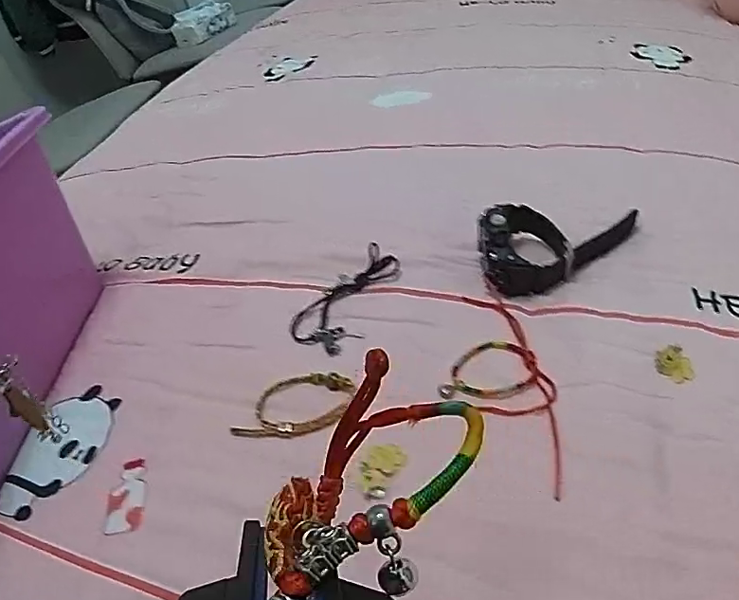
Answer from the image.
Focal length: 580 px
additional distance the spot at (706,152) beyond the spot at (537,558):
26.0 centimeters
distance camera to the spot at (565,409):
30.4 centimeters
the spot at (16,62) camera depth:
139.4 centimeters
